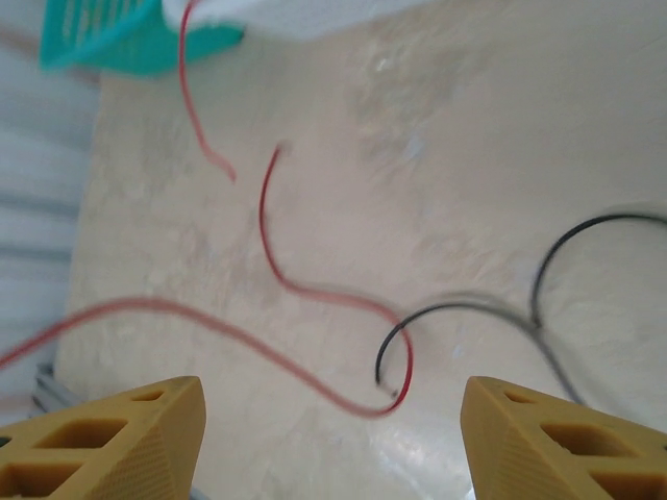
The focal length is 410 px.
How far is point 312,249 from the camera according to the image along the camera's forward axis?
31.6 cm

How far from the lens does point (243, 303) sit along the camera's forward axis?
358 mm

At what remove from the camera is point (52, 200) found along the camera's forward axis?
630mm

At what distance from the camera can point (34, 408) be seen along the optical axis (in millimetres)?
629

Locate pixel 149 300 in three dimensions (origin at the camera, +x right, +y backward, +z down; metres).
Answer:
(-0.201, -0.453, 0.059)

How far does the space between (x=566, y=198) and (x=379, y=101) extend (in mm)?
143

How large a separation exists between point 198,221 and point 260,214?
9.1 cm

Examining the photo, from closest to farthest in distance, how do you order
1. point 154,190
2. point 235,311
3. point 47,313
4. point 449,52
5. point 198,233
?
point 449,52 → point 235,311 → point 198,233 → point 154,190 → point 47,313

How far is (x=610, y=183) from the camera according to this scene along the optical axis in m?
0.20

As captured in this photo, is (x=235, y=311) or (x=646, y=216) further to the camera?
(x=235, y=311)

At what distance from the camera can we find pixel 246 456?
0.34 meters

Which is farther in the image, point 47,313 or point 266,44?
point 47,313

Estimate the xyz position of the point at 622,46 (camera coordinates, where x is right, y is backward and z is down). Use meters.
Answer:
(0.147, -0.205, -0.101)

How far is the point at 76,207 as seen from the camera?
2.152ft

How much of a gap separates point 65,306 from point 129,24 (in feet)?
1.46

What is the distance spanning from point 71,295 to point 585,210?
638mm

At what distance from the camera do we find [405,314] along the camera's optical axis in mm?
262
